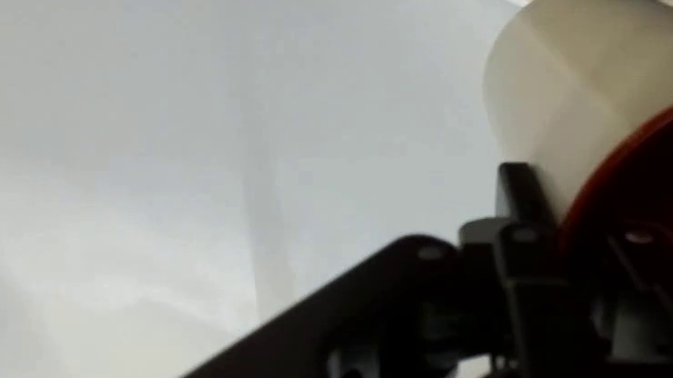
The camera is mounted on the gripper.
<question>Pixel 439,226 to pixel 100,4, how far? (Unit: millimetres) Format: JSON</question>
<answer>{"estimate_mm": 257}</answer>
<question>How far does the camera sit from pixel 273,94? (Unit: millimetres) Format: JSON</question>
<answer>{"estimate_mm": 356}</answer>
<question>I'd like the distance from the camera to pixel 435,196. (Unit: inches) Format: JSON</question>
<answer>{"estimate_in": 17.2}</answer>
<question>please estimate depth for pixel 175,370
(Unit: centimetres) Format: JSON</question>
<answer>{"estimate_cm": 51.0}</answer>
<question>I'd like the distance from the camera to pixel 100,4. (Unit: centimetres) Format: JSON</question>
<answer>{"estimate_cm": 30.5}</answer>
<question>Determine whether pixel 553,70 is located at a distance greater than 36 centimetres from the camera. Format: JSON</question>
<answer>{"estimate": false}</answer>
